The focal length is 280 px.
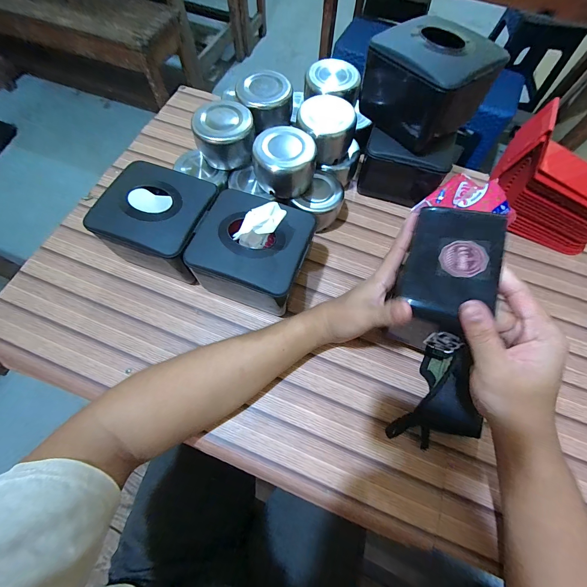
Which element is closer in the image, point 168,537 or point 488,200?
point 488,200

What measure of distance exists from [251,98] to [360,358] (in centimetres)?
39.7

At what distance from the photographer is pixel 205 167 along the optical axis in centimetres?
40.4

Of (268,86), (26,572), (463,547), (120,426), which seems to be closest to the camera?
(26,572)

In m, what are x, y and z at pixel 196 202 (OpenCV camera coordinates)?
(-0.117, -0.110, 0.335)

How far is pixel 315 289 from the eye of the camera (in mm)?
387

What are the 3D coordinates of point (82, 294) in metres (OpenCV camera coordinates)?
(-0.282, 0.001, 0.370)

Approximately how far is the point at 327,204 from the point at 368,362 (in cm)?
21.9

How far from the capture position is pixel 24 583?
151mm

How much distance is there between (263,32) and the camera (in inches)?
73.01

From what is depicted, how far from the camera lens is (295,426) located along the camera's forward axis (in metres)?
0.319

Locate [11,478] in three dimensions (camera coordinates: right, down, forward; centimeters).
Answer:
(-19.7, 12.9, 19.3)

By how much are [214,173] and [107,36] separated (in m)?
1.305

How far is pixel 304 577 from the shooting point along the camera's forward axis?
360 millimetres

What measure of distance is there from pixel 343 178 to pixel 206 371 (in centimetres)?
34.3

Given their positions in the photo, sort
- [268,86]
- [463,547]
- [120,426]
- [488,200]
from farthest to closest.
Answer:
1. [268,86]
2. [488,200]
3. [463,547]
4. [120,426]

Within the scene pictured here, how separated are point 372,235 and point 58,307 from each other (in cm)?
44.2

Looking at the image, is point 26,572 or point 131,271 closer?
point 26,572

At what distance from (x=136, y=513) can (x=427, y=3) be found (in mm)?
2082

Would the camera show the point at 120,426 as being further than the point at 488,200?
No

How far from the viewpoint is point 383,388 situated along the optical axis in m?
0.339

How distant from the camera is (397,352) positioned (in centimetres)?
36.0

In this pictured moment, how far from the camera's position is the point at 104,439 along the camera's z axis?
238 mm
